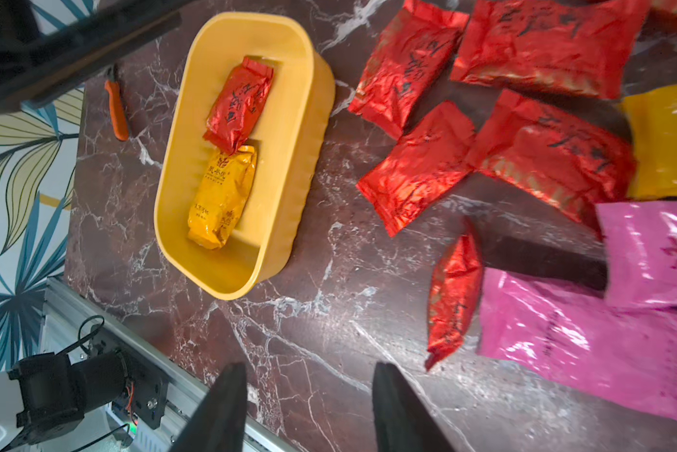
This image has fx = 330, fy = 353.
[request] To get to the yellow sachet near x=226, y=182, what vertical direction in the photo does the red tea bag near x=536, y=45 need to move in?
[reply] down
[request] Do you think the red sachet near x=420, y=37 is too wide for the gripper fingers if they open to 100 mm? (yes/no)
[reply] no
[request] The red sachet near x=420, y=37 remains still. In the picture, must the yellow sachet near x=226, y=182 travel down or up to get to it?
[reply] up
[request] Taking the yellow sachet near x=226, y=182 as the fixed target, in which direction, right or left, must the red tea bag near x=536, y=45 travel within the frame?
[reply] left
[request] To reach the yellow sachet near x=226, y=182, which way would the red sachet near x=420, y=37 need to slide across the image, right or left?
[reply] left
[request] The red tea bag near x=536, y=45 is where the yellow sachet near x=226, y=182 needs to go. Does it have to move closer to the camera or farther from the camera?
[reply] closer
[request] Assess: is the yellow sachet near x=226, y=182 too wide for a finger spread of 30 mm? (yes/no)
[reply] yes
